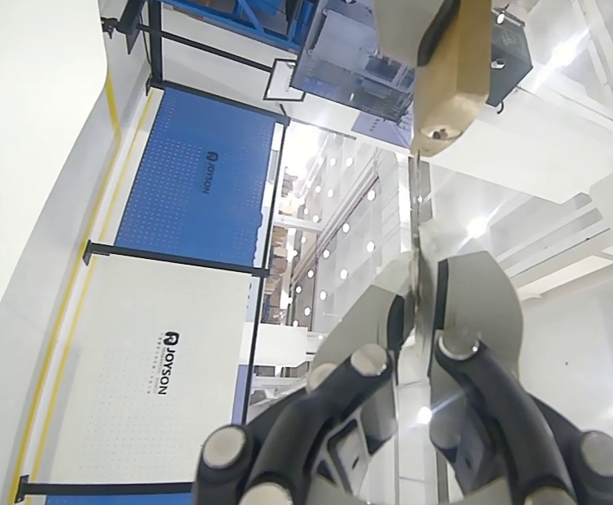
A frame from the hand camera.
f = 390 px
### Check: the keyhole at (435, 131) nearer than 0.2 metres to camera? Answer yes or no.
Yes

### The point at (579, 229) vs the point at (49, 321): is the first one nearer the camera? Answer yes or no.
No

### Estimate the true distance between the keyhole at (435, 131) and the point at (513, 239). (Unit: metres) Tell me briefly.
approx 5.95 metres

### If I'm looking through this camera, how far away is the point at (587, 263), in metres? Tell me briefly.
Around 3.92 metres.

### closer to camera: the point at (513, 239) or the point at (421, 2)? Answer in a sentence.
The point at (421, 2) is closer.

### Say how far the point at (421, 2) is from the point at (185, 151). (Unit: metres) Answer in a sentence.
I'd say 3.18 metres.

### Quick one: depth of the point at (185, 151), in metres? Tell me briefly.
Around 3.06 metres.

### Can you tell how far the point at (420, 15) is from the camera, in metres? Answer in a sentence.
The point at (420, 15) sits about 0.08 metres away.

